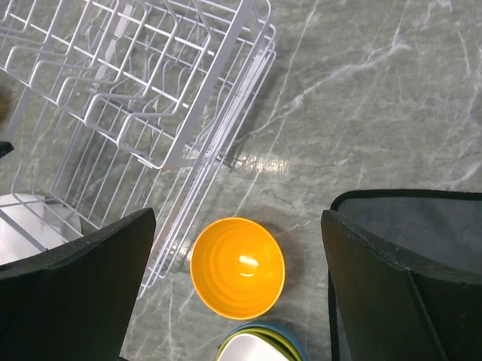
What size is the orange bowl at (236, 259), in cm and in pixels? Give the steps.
Physical size: about 12.7 cm
Edges: (237, 217), (237, 319)
Apparent size = 319 - 217 = 102 px
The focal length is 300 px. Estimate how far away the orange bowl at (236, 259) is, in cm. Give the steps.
Depth = focal length * physical size / apparent size = 300 * 12.7 / 102 = 37.4 cm
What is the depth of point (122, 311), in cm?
11.2
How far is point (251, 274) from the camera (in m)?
0.400
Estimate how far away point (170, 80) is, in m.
0.478
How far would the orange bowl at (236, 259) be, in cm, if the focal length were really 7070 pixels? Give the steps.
Depth = focal length * physical size / apparent size = 7070 * 12.7 / 102 = 880.3 cm
